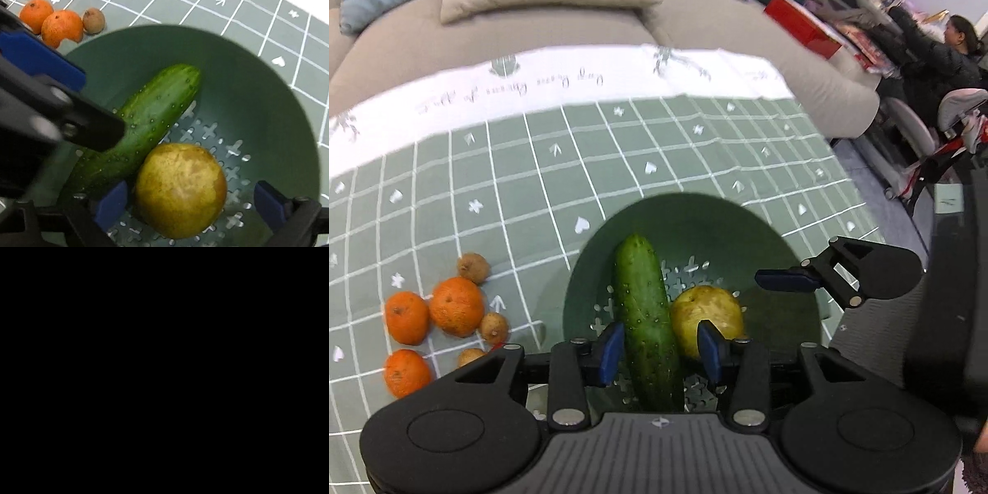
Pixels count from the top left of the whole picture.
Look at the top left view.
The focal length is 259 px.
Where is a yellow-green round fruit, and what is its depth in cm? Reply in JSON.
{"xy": [182, 190], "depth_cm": 13.6}
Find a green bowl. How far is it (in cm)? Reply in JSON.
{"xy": [264, 83], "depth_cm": 18.1}
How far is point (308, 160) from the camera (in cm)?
15.9
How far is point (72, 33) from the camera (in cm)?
23.0
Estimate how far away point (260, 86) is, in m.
0.18
